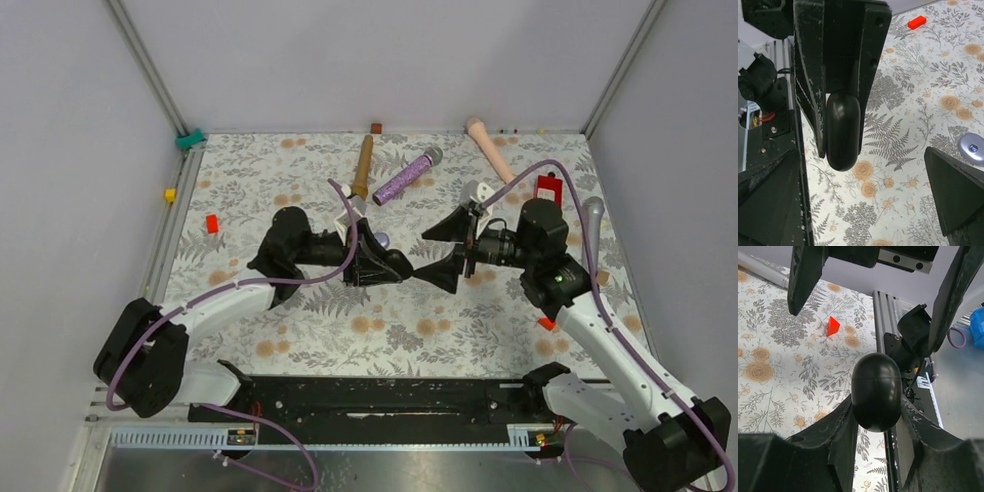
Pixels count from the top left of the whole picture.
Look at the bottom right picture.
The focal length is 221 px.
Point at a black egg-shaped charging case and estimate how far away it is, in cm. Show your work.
Location: (875, 391)
Opposite edges: (876, 353), (876, 432)
Size in pixels = 432 - 353 = 79 px
True size ≈ 3.7 cm
Depth = focal length × true size / size in pixels = 221 × 3.7 / 79 = 10.4 cm
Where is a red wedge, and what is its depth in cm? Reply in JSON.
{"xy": [832, 326], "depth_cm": 50.7}
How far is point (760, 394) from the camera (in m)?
0.36
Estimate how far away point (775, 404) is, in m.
0.36
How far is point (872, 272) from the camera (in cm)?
68.8
